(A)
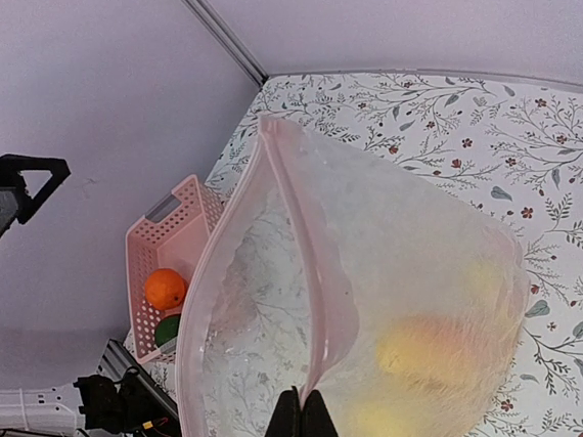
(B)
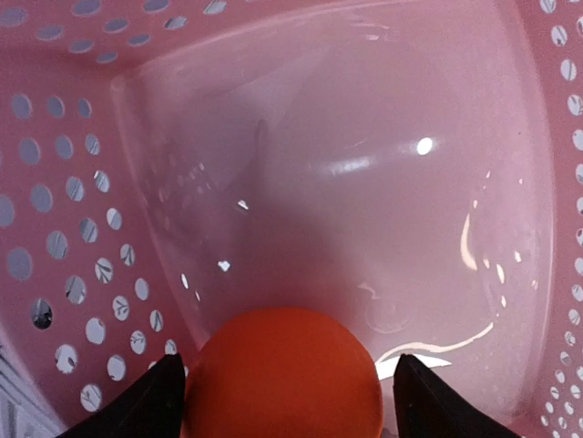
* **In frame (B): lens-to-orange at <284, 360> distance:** 9.1 centimeters
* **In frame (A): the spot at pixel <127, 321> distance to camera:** 71.1 centimeters
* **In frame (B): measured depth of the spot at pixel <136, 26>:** 8.0 centimeters
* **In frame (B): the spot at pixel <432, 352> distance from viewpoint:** 13.5 centimeters
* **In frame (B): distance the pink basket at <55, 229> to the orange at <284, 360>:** 8.2 centimeters
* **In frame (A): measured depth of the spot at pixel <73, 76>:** 51.9 centimeters
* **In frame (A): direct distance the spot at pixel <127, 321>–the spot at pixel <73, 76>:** 53.2 centimeters
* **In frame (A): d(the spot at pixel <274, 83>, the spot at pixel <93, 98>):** 41.0 centimeters
